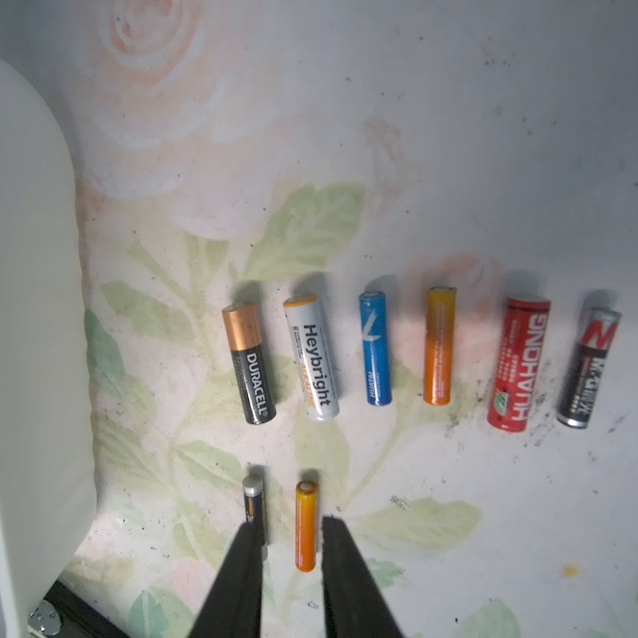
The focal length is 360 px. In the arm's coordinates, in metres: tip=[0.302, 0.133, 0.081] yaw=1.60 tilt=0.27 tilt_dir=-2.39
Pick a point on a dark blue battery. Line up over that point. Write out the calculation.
Dark blue battery: at (371, 300)
Where the gripper would land: (307, 419)
Gap right in the image ~ 0.023 m
Gap up in the image ~ 0.047 m
Image right, in the arm's axes = (cos(yaw), sin(yaw)) = (cos(1.60), sin(1.60)) = (-0.029, 1.000)
Image up, in the arm's axes = (-sin(yaw), cos(yaw)) = (-1.000, -0.029)
Move = gap right * image right + gap up * image up = 0.023 * (-0.029, 1.000) + 0.047 * (-1.000, -0.029) = (-0.048, 0.022) m
Goal = tip + move = (0.302, 0.133) + (-0.048, 0.022) = (0.254, 0.155) m
Length of the move = sqrt((-0.048)**2 + 0.022**2) = 0.053 m
Lined up before the move (within 0.02 m)? 0.053 >= 0.02, so no
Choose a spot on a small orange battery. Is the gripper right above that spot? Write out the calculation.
Small orange battery: at (439, 295)
Where the gripper would land: (307, 419)
Gap right in the image ~ 0.047 m
Gap up in the image ~ 0.050 m
Image right, in the arm's axes = (cos(yaw), sin(yaw)) = (cos(1.60), sin(1.60)) = (-0.029, 1.000)
Image up, in the arm's axes = (-sin(yaw), cos(yaw)) = (-1.000, -0.029)
Move = gap right * image right + gap up * image up = 0.047 * (-0.029, 1.000) + 0.050 * (-1.000, -0.029) = (-0.051, 0.046) m
Goal = tip + move = (0.302, 0.133) + (-0.051, 0.046) = (0.251, 0.179) m
Length of the move = sqrt((-0.051)**2 + 0.046**2) = 0.069 m
Lined up (within 0.02 m)? 0.069 >= 0.02, so no
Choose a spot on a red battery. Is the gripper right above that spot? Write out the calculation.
Red battery: at (524, 328)
Where the gripper would land: (307, 419)
Gap right in the image ~ 0.076 m
Gap up in the image ~ 0.040 m
Image right, in the arm's axes = (cos(yaw), sin(yaw)) = (cos(1.60), sin(1.60)) = (-0.029, 1.000)
Image up, in the arm's axes = (-sin(yaw), cos(yaw)) = (-1.000, -0.029)
Move = gap right * image right + gap up * image up = 0.076 * (-0.029, 1.000) + 0.040 * (-1.000, -0.029) = (-0.042, 0.075) m
Goal = tip + move = (0.302, 0.133) + (-0.042, 0.075) = (0.260, 0.208) m
Length of the move = sqrt((-0.042)**2 + 0.075**2) = 0.086 m
Lined up (within 0.02 m)? 0.086 >= 0.02, so no
